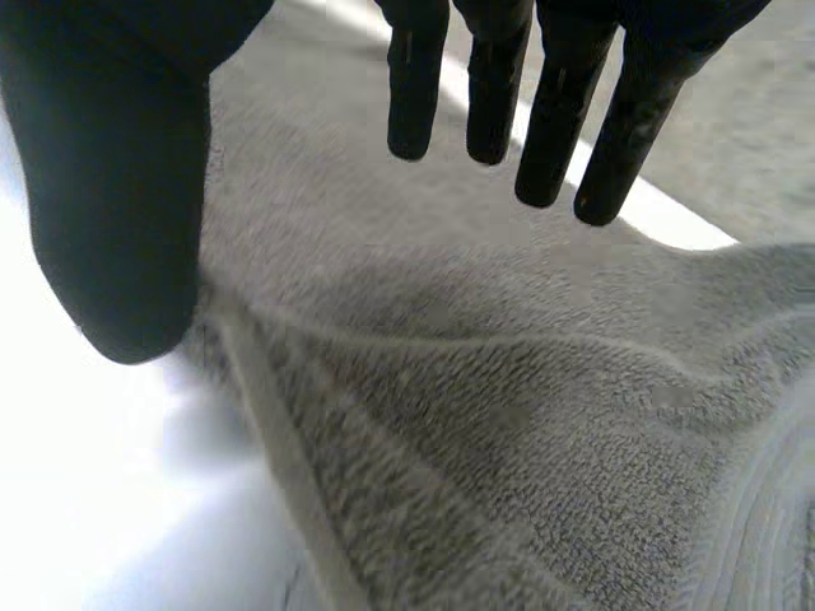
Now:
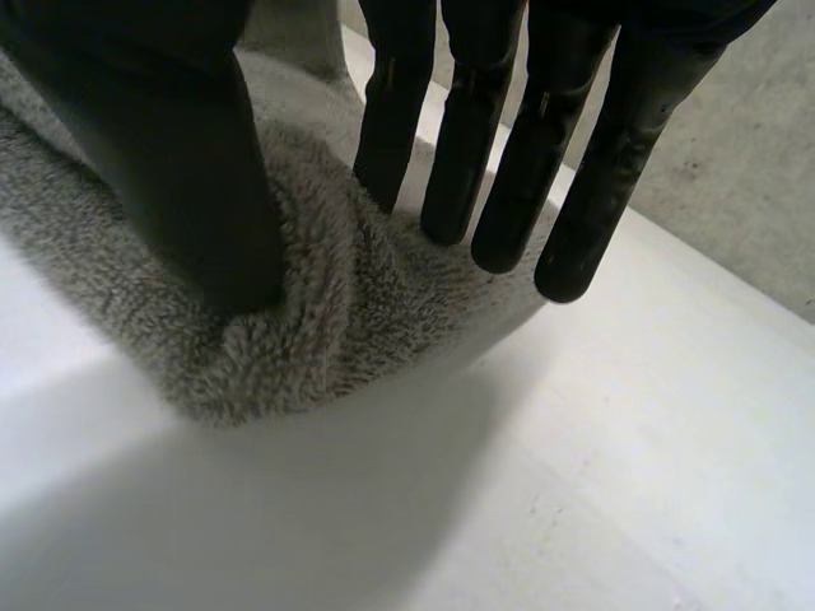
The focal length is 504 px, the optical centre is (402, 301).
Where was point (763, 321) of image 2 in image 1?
out of view
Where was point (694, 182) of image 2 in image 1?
[814, 211]
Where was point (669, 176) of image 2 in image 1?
[781, 203]
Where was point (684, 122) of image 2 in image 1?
[804, 142]
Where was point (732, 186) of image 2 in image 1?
out of view
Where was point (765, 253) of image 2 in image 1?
out of view
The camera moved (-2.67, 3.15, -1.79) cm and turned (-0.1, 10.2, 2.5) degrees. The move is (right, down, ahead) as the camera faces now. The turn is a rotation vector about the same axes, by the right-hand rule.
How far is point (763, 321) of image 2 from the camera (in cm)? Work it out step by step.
Match in image 1: out of view, so can't triangulate
Depth by eye ≈ 45.6 cm
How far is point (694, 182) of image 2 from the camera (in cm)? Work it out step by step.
Match in image 1: (814, 211)
Lens distortion: small
Without the rotation = (814, 211) rotated by (0.1, -10.2, -2.5) degrees = (679, 206)
Parallax in y = 206 - 182 = 24 px
Pixels from centre = 206 - 301 = -95 px
Depth = (focal length · move down - pixels from centre · move ahead) / parallax = (504 · 3.15 - (-95) · (-1.79)) / 24 = (1587.6 - 170.05) / 24 = 1417.55 / 24 = 59.1 cm
